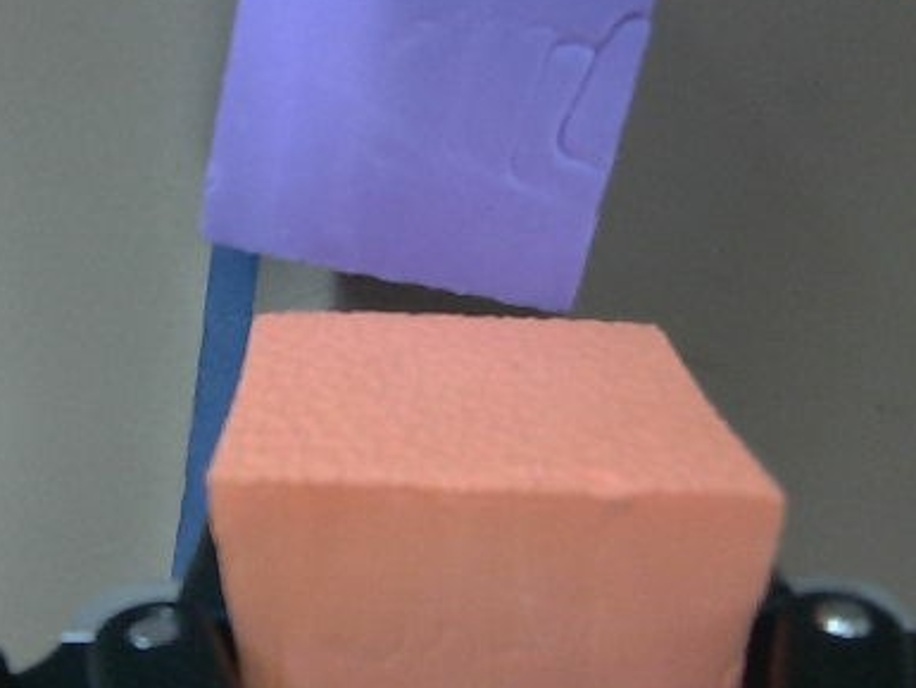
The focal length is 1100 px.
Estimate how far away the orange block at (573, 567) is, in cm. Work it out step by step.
Real size ≈ 5.5 cm
Endpoints: (222, 567), (769, 567)
Size in pixels = 769 − 222 = 547 px
Depth = focal length × real size ÷ size in pixels = 1100 × 5.5 ÷ 547 = 11.1 cm
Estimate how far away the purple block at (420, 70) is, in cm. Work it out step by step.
Real size ≈ 5.5 cm
Endpoints: (233, 34), (625, 111)
Size in pixels = √((625 − 233)² + (111 − 34)²) = 399 px
Depth = focal length × real size ÷ size in pixels = 1100 × 5.5 ÷ 399 = 15.2 cm
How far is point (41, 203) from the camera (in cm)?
22.3
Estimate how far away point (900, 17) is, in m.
0.209
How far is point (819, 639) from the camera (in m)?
0.102
